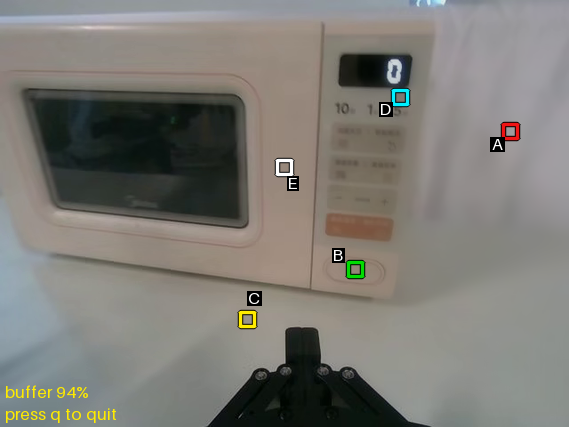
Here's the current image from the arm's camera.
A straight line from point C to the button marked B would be 111 mm long.
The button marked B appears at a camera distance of 329 mm.
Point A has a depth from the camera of 538 mm.
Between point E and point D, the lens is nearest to point D.
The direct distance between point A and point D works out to 387 mm.
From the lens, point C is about 330 mm away.
